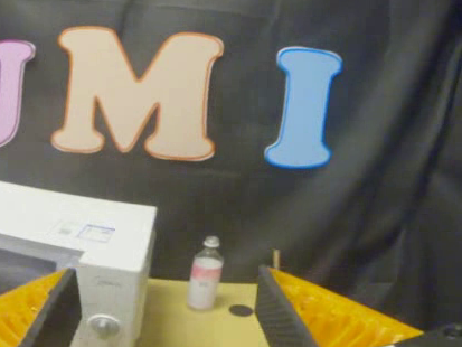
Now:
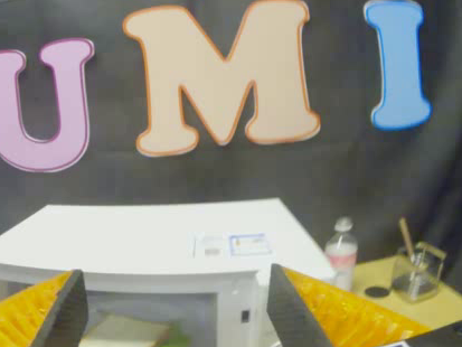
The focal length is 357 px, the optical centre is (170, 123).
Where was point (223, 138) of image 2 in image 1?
[124, 146]
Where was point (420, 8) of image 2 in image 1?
[339, 59]
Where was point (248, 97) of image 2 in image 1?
[152, 116]
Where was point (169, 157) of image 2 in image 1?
[77, 154]
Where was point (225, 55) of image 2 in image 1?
[138, 76]
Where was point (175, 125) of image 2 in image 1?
[85, 129]
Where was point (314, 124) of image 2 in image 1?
[208, 150]
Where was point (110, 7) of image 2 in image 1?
[56, 18]
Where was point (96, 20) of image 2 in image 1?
[42, 28]
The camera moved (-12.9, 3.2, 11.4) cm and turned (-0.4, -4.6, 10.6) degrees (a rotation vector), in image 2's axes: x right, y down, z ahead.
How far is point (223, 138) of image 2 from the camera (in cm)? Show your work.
In image 1: (124, 146)
Lens distortion: small
Without the rotation = (124, 146) rotated by (0.4, 4.6, -10.6) degrees = (157, 149)
Parallax in x = 157 - 223 = -66 px
Pixels from centre = 157 - 170 = -13 px
Depth = (focal length × move right - pixels from centre × move ahead) / parallax = (357 × (-12.9) - (-13) × 11.4) / (-66) = (-4605.3 - (-148.2)) / (-66) = -4457.1 / (-66) = 67.5 cm
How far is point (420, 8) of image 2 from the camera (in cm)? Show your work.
In image 1: (339, 59)
Lens distortion: too large to triangulate
Estimated depth ≈ 60.6 cm
